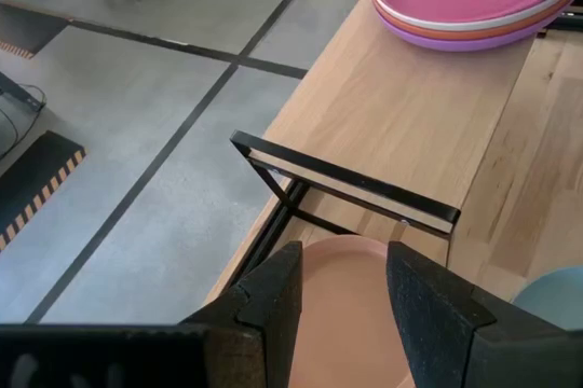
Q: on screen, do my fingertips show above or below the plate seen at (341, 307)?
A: Above.
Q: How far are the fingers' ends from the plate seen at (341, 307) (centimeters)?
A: 30.3 centimeters.
